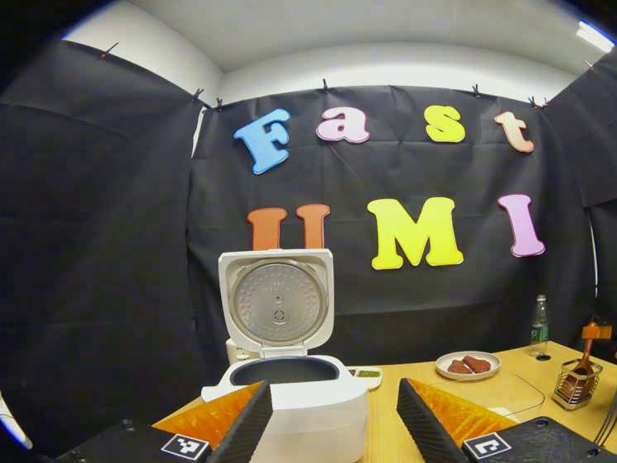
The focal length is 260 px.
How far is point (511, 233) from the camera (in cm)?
83.2
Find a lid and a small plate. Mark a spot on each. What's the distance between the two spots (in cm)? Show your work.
Lid: pixel (275, 282), depth ≈ 49.8 cm
Small plate: pixel (448, 358), depth ≈ 72.3 cm
Difference across the image ≈ 53.5 cm
Depth difference = 72.3 - 49.8 = 22.5 cm
Distance = √(difference across the image² + depth difference²) = √(53.5² + 22.5²) = 58.0 cm
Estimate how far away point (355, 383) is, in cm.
30.6
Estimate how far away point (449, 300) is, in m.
0.857
